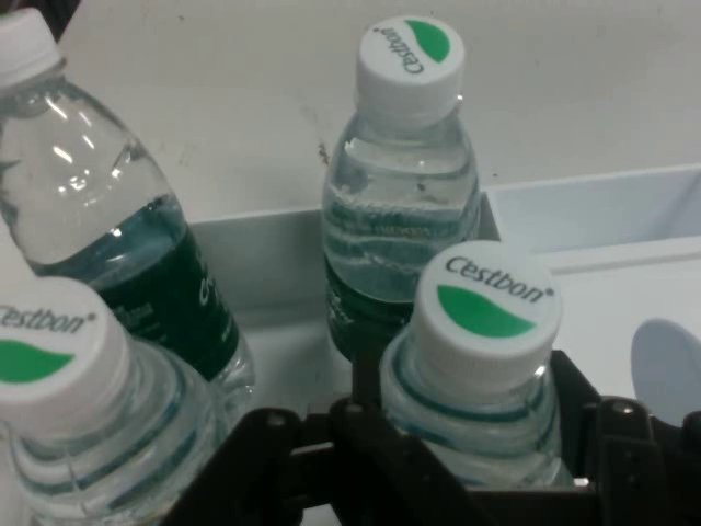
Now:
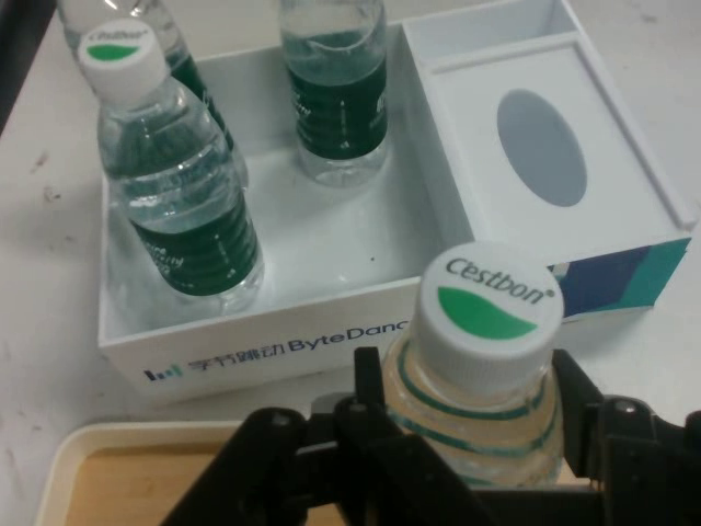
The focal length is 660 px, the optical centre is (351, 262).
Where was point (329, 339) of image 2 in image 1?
out of view
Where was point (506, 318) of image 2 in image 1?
moved
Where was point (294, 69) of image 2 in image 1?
[335, 268]
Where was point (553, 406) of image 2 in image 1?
moved
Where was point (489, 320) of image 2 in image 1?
moved
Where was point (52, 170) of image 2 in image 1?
out of view
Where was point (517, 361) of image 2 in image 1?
moved
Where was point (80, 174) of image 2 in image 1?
hidden
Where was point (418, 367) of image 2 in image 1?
moved
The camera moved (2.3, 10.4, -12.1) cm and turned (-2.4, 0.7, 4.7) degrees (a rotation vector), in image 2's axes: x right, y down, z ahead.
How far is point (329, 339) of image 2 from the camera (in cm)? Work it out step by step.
Same point in image 1: out of view, so can't triangulate
Estimated depth ≈ 35.9 cm
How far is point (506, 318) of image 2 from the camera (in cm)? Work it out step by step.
Same point in image 1: it moved, so can't triangulate
Estimated depth ≈ 14.3 cm
